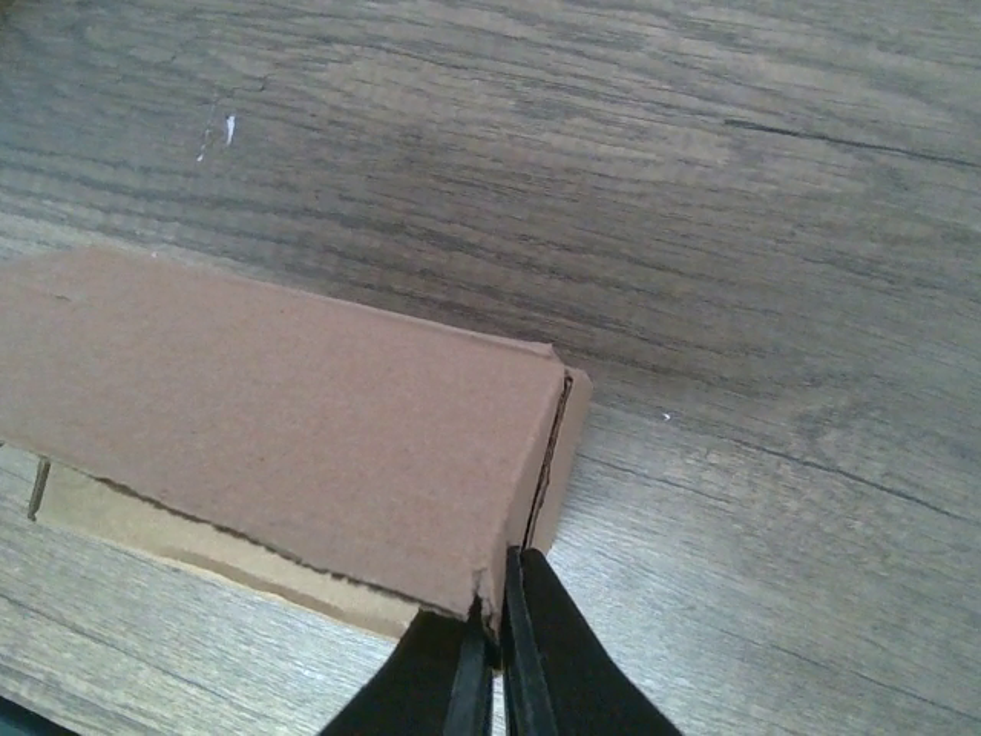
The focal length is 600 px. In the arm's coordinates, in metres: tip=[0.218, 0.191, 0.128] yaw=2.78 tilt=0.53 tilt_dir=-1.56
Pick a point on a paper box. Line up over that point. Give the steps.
Paper box: pixel (345, 459)
Where the gripper would land: (497, 584)
Offset right in the image ≈ -0.019 m
Offset up in the image ≈ 0.021 m
Image right, in the arm's axes = (cos(yaw), sin(yaw)) = (cos(2.78), sin(2.78)) = (-0.935, 0.354)
Image up, in the arm's axes = (-sin(yaw), cos(yaw)) = (-0.354, -0.935)
Move = offset right × image right + offset up × image up = -0.019 × (-0.935, 0.354) + 0.021 × (-0.354, -0.935) = (0.010, -0.026) m
Goal = tip + move = (0.218, 0.191) + (0.010, -0.026) = (0.228, 0.165) m
Length of the move = √(0.010² + (-0.026)²) = 0.028 m
Lined up to begin with (within 0.02 m)? 0.028 ≥ 0.02, so no
